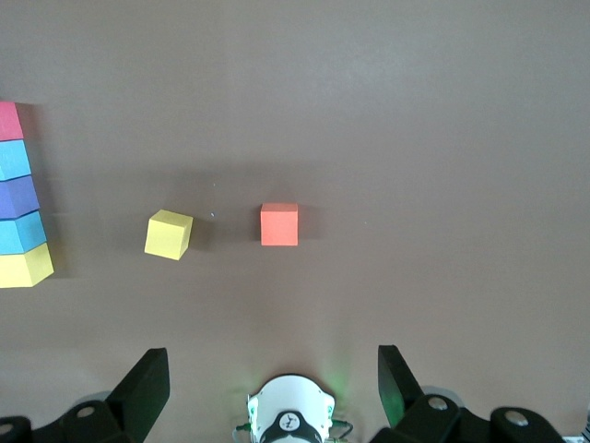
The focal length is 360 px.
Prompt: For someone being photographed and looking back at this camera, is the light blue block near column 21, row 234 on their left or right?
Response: right

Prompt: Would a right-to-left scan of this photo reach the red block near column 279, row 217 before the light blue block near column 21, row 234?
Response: yes

